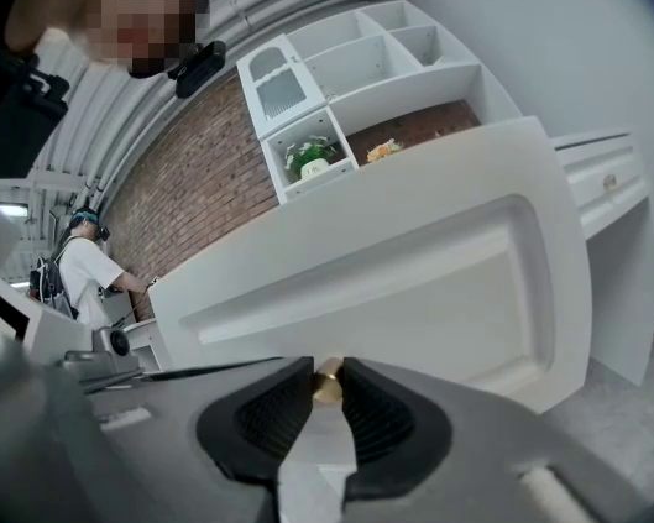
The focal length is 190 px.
| depth of the small brass knob at <327, 381> | 9 centimeters |
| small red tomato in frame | No |
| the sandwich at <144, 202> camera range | Not in view |
